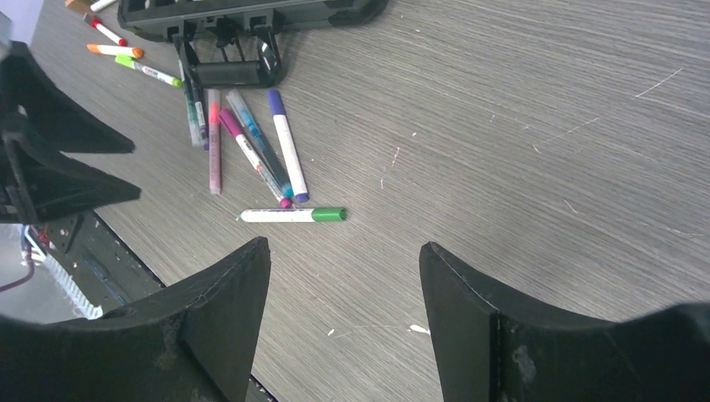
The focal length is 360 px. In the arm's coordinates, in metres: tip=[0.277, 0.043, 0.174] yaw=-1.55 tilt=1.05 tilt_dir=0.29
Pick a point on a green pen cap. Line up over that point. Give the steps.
Green pen cap: at (324, 213)
Going straight down, the gripper lands at: (432, 247)
Gap right in the image ≈ -0.097 m
Gap up in the image ≈ 0.031 m
Image right, in the arm's axes = (cos(yaw), sin(yaw)) = (cos(-1.55), sin(-1.55)) = (0.021, -1.000)
Image up, in the arm's axes = (-sin(yaw), cos(yaw)) = (1.000, 0.021)
Move = gap right · image right + gap up · image up = -0.097 · (0.021, -1.000) + 0.031 · (1.000, 0.021) = (0.029, 0.098) m
Goal = tip + move = (0.277, 0.043) + (0.029, 0.098) = (0.306, 0.141) m
Distance to move = √(0.029² + 0.098²) = 0.102 m
Lined up before the move (within 0.02 m)? 0.102 ≥ 0.02, so no
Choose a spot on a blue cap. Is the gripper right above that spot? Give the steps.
Blue cap: at (275, 96)
Going straight down, the gripper lands at: (432, 247)
Gap right in the image ≈ -0.154 m
Gap up in the image ≈ 0.154 m
Image right, in the arm's axes = (cos(yaw), sin(yaw)) = (cos(-1.55), sin(-1.55)) = (0.021, -1.000)
Image up, in the arm's axes = (-sin(yaw), cos(yaw)) = (1.000, 0.021)
Move = gap right · image right + gap up · image up = -0.154 · (0.021, -1.000) + 0.154 · (1.000, 0.021) = (0.151, 0.157) m
Goal = tip + move = (0.277, 0.043) + (0.151, 0.157) = (0.428, 0.200) m
Distance to move = √(0.151² + 0.157²) = 0.218 m
Lined up (within 0.02 m)? 0.218 ≥ 0.02, so no
